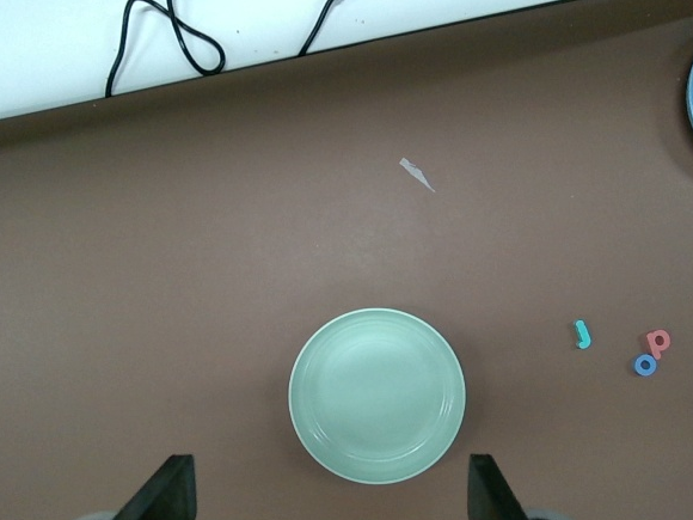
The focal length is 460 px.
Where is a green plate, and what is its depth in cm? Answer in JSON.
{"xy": [375, 383], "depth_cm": 54.0}
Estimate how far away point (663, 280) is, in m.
0.535
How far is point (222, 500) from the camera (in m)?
0.547
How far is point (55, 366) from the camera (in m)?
0.552
